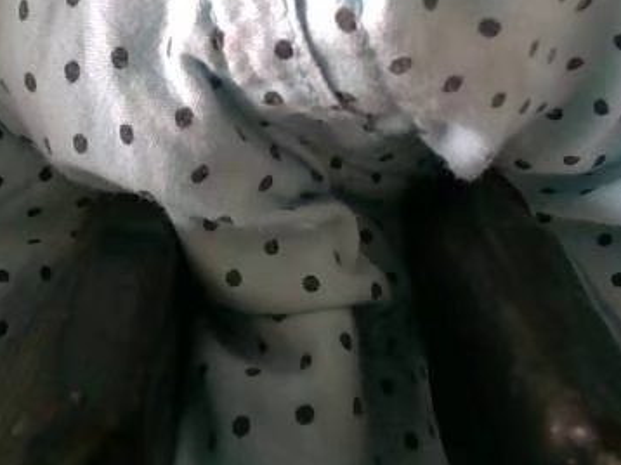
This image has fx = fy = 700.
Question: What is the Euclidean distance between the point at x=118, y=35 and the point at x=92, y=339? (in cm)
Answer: 3 cm

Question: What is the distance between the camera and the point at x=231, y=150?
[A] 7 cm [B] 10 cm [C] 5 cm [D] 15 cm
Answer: [A] 7 cm

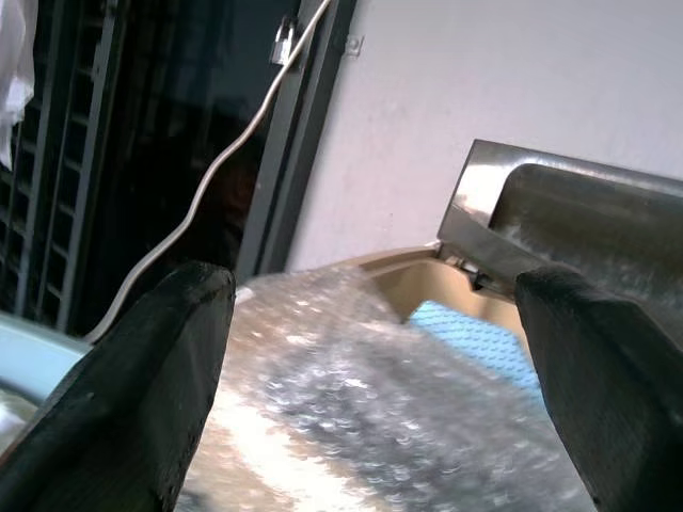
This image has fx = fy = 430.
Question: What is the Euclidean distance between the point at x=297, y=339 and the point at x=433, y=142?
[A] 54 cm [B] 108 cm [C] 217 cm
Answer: [A] 54 cm

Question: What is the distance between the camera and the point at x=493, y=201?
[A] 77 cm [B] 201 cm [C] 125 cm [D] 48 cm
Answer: [D] 48 cm

